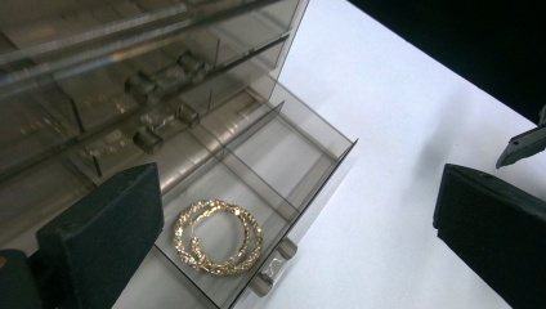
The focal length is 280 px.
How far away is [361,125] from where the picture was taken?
27.6 cm

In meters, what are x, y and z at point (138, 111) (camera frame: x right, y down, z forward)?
(-0.059, -0.019, 0.123)

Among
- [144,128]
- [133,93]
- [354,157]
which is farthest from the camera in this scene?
[354,157]

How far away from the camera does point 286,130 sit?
0.795ft

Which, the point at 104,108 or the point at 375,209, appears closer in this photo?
the point at 104,108

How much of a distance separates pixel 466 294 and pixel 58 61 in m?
0.275

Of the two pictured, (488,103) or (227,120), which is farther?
(488,103)

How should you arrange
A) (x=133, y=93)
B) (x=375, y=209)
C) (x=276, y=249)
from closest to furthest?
(x=133, y=93) → (x=276, y=249) → (x=375, y=209)

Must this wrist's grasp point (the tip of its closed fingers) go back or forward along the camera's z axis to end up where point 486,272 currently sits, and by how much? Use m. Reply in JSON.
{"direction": "back", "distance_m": 0.044}

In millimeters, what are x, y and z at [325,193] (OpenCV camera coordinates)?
(40, 30, 218)

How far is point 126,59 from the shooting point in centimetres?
9.9

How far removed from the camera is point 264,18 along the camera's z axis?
0.511 feet

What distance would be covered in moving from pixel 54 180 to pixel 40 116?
0.035 m

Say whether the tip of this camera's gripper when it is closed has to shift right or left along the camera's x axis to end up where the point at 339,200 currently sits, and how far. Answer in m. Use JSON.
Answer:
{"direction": "right", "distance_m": 0.042}

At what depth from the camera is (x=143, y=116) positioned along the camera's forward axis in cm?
12.8

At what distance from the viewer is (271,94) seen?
0.235 meters

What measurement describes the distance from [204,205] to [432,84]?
339 millimetres

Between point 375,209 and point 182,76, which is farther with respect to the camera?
point 375,209

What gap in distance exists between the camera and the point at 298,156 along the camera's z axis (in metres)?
0.230

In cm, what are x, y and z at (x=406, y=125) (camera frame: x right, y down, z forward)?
(14.3, -3.1, 29.9)

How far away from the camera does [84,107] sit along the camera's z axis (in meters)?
0.099

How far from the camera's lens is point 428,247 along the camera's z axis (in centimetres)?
21.9

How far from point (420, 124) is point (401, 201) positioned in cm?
11.7

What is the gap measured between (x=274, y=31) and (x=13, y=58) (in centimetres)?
13.3

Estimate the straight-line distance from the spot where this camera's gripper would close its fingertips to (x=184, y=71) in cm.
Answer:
6.5

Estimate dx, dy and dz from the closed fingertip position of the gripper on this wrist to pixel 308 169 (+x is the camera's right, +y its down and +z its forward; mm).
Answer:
(19, 4, 112)

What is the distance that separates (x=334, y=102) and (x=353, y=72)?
0.067 meters
